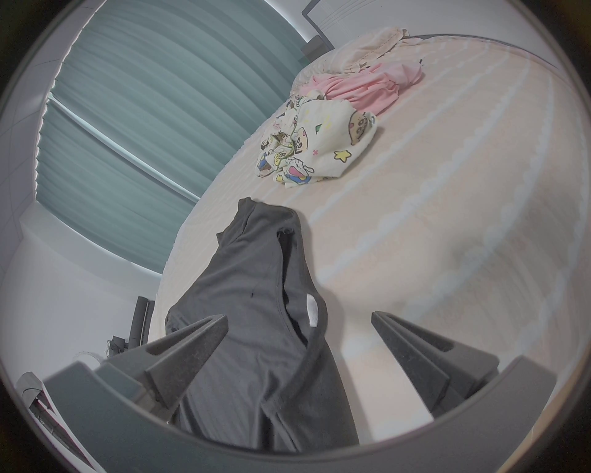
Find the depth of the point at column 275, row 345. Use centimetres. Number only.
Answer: 16
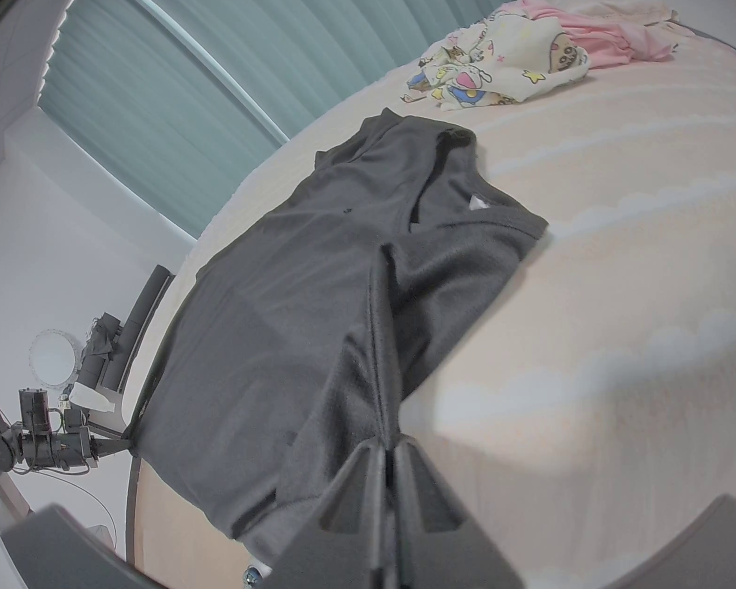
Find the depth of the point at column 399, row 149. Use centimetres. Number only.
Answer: 24
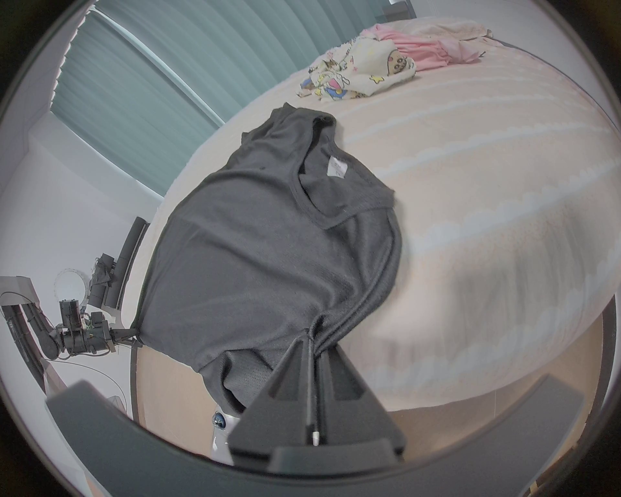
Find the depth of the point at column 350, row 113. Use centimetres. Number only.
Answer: 21
